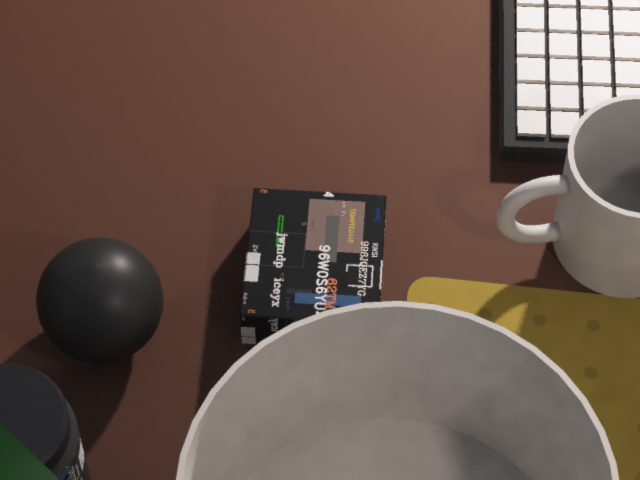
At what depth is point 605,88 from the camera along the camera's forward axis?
1078 millimetres

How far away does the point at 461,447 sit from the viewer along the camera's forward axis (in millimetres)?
970

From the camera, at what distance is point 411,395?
0.957 meters

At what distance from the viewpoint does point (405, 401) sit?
37.92 inches

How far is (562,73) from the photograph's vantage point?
42.67 inches

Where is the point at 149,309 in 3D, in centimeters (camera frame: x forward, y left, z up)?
(96.6, 8.8, -3.6)

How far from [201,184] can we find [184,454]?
9.96 inches

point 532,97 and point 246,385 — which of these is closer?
point 246,385

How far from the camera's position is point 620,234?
97.1 centimetres

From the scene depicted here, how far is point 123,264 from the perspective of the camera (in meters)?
0.962

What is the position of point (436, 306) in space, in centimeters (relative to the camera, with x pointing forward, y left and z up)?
(88.7, -5.5, -3.2)

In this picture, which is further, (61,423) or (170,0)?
(170,0)

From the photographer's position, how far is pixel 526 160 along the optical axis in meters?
1.068

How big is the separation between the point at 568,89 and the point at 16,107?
32.1cm

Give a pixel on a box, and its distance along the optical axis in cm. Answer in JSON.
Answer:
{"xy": [309, 256], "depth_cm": 100.1}

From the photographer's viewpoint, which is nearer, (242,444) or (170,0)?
(242,444)

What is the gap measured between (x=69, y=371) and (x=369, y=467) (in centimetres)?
17.0

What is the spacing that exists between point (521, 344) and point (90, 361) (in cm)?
23.6
